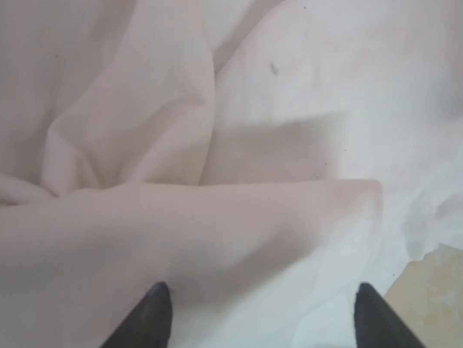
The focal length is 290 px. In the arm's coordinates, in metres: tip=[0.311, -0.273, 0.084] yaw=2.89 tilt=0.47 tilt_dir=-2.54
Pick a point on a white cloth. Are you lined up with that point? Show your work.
White cloth: at (246, 86)
Going straight down, the gripper lands at: (248, 279)
Error right in the image ≈ 0.015 m
Error up in the image ≈ 0.067 m
Image right, in the arm's axes = (cos(yaw), sin(yaw)) = (cos(2.89), sin(2.89)) = (-0.969, 0.249)
Image up, in the arm's axes = (-sin(yaw), cos(yaw)) = (-0.249, -0.969)
Move = error right · image right + error up · image up = 0.015 · (-0.969, 0.249) + 0.067 · (-0.249, -0.969) = (-0.031, -0.061) m
Target = tip + move = (0.311, -0.273) + (-0.031, -0.061) = (0.280, -0.334) m
Length of the move = √((-0.031)² + (-0.061)²) = 0.068 m
Lined up (within 0.02 m)? 0.068 ≥ 0.02, so no
